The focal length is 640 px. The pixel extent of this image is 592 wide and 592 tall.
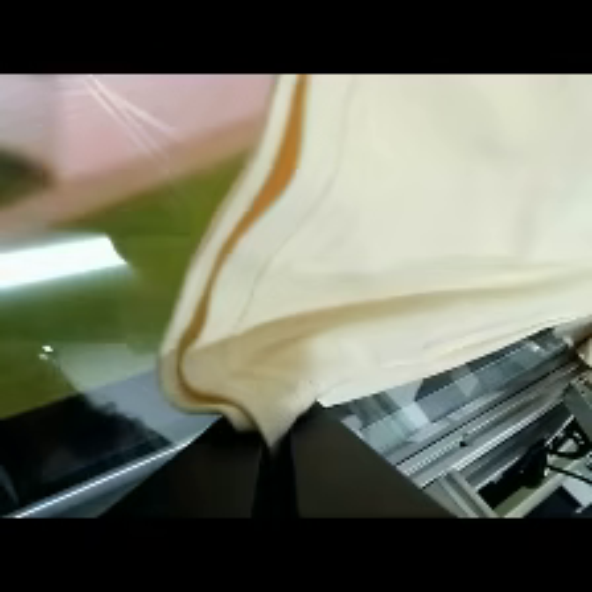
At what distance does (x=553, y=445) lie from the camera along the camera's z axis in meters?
0.670

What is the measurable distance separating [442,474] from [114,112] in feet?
1.119

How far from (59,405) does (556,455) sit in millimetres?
631

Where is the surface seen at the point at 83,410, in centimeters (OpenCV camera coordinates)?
(-6.2, 3.4, 20.5)

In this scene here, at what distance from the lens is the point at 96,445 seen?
0.716 ft

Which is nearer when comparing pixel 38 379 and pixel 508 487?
pixel 38 379

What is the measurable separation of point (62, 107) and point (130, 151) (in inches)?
0.85

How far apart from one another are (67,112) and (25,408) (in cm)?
9.2

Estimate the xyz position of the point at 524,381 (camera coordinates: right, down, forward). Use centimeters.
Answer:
(18.4, 5.6, 47.1)

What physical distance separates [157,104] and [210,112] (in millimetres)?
16

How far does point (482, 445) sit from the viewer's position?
0.449 m

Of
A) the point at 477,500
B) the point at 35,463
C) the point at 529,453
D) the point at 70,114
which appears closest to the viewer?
the point at 70,114

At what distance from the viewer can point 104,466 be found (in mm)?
228

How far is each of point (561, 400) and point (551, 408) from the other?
0.052 ft

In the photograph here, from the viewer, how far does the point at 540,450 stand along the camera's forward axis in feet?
2.166

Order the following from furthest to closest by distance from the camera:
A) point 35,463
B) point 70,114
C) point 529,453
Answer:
1. point 529,453
2. point 35,463
3. point 70,114

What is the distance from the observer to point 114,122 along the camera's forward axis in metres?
0.151

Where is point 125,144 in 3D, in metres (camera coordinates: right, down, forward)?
(-0.037, -0.040, 0.156)

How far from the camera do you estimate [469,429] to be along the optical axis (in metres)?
0.444

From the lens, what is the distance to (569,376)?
20.50 inches

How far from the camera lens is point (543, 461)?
0.665 meters

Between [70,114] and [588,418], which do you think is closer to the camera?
[70,114]
